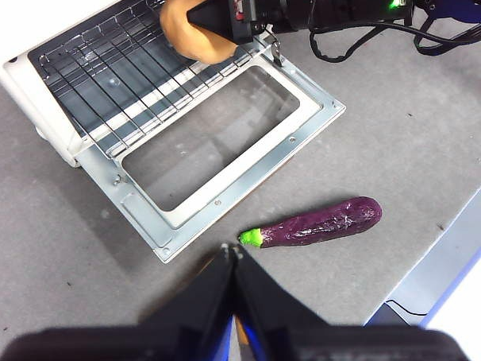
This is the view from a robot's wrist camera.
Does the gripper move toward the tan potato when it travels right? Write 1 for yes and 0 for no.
0
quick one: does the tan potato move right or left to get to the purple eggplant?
right
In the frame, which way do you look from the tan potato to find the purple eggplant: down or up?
down
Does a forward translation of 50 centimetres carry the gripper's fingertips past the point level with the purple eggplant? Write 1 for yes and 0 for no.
1
